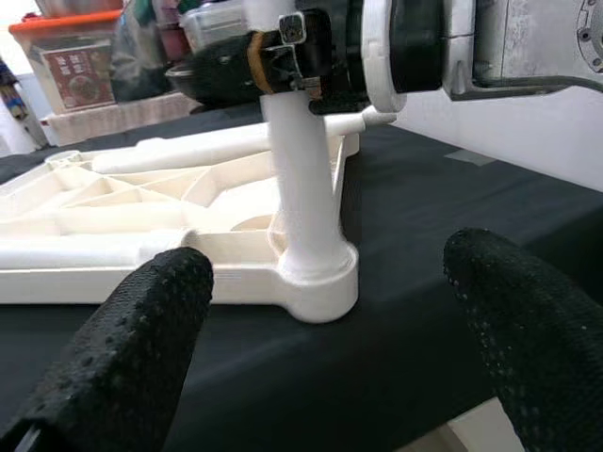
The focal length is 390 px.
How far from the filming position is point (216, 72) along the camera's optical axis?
184mm

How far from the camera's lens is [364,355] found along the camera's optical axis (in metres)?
0.226

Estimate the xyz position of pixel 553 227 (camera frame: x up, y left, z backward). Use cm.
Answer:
(-0.3, -19.6, -30.2)

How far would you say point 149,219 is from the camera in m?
0.348

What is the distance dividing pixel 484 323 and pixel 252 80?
148 millimetres

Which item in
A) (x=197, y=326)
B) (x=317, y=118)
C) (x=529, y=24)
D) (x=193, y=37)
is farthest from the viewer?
(x=193, y=37)

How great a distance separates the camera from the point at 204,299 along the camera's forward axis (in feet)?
0.309

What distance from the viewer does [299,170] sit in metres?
0.211

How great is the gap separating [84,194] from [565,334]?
1.569 feet

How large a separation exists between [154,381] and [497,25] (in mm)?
172

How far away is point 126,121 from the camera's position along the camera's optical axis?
1153 millimetres

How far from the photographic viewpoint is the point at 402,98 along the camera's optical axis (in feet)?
0.606

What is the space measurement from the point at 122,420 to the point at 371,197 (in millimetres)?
357

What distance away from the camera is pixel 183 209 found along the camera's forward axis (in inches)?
13.64

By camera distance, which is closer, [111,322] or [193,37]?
[111,322]

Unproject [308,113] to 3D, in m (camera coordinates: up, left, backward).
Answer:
(0.057, -0.001, -0.197)

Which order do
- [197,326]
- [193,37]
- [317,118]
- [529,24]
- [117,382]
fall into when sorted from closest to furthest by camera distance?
[117,382] < [197,326] < [529,24] < [317,118] < [193,37]

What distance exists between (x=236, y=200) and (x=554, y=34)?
333 millimetres

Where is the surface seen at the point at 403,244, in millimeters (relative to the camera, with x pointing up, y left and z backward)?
(-17, -77, -305)

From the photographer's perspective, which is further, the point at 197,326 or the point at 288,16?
the point at 288,16

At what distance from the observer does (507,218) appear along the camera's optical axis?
323 millimetres
